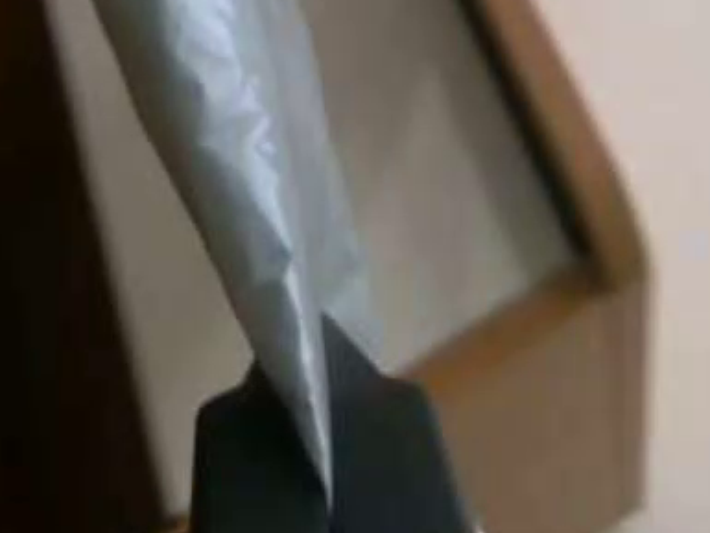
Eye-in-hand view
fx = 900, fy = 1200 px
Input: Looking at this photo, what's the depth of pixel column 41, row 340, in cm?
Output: Roughly 69.0 cm from the viewpoint.
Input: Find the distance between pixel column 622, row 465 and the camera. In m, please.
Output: Approximately 0.460 m.
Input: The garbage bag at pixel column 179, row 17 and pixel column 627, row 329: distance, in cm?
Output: Somewhere around 23.2 cm.
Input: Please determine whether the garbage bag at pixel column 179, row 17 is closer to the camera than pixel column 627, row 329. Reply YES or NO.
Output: YES
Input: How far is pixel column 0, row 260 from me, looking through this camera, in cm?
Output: Its depth is about 69.4 cm.
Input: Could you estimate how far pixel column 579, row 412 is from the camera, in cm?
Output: Approximately 35.6 cm.
